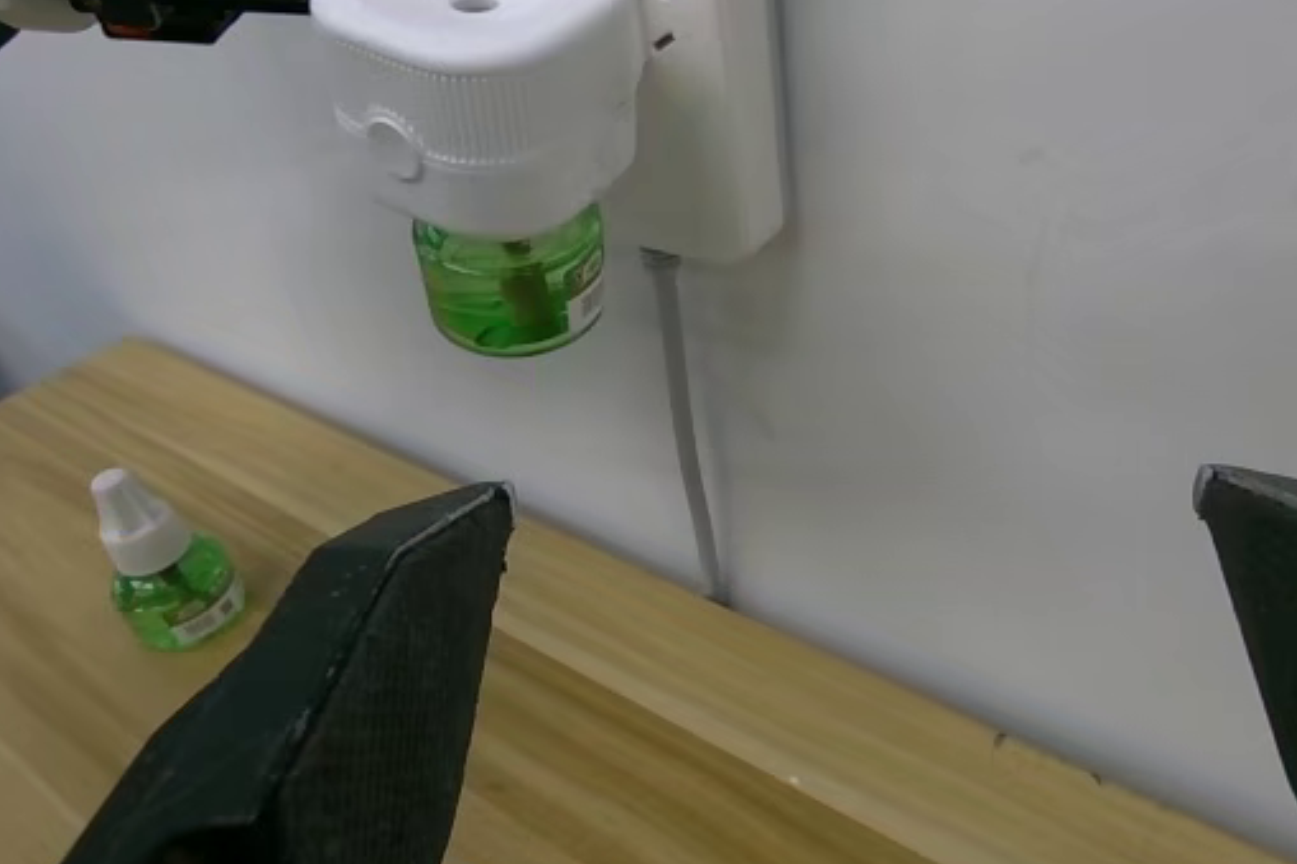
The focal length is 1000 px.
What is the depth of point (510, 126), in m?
0.19
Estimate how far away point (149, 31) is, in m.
0.23
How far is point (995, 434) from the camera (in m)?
0.30
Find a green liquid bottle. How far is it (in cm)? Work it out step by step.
Pixel: (508, 284)
Opposite edges: (426, 294), (603, 276)
Apparent size = √((603 − 426)² + (294 − 276)²) = 178 px
Actual size ≈ 4.3 cm
Distance from the camera = focal length × actual size ÷ apparent size = 1000 × 4.3 ÷ 178 = 24.2 cm
